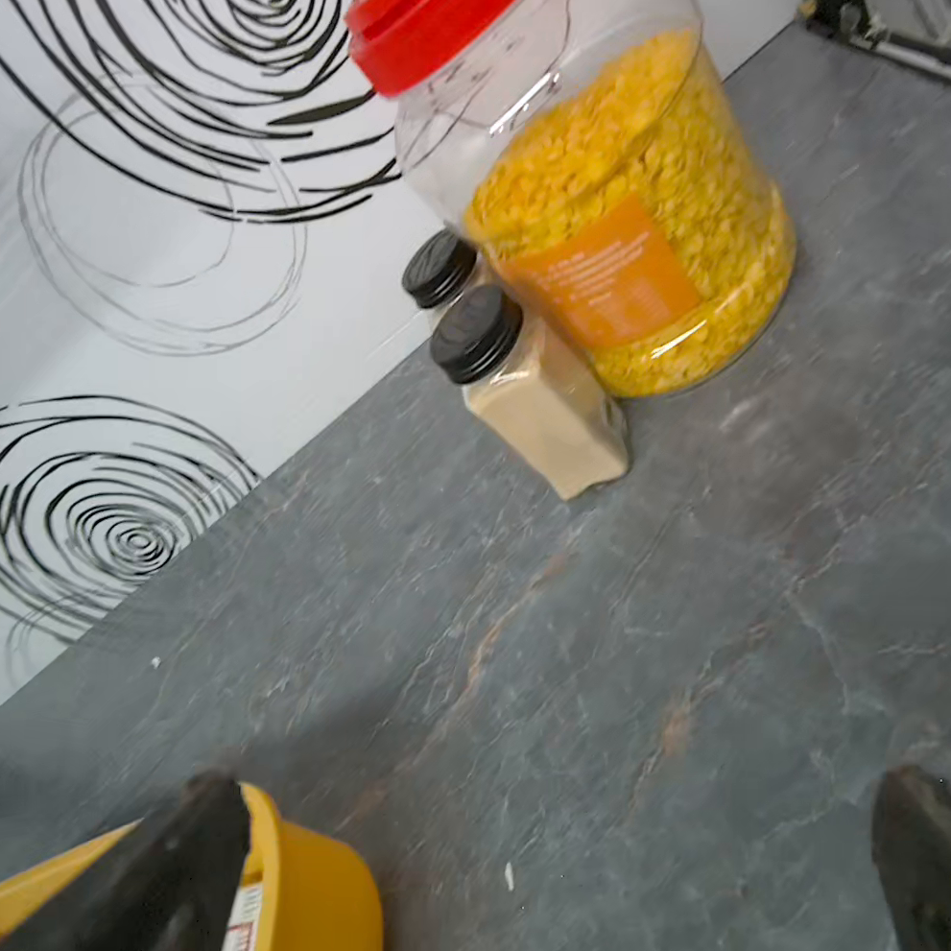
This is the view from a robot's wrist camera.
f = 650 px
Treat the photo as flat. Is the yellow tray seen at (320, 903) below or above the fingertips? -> below
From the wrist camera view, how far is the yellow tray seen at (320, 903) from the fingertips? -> 0.198 metres
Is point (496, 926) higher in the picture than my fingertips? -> no
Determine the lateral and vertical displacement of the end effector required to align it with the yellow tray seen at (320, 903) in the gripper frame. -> left: 0.088 metres, then down: 0.160 metres
